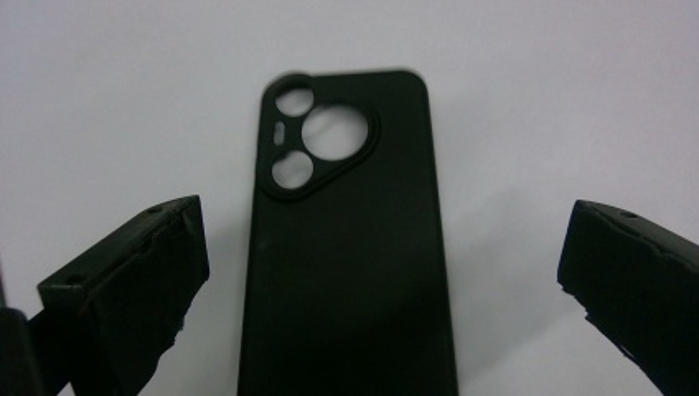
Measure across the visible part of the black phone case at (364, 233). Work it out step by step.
True span ≈ 7.7 cm
Edges: (251, 233), (440, 233)
Span in pixels = 440 - 251 = 189 px
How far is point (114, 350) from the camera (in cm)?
6.0
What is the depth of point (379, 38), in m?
0.186
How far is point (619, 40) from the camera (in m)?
0.173
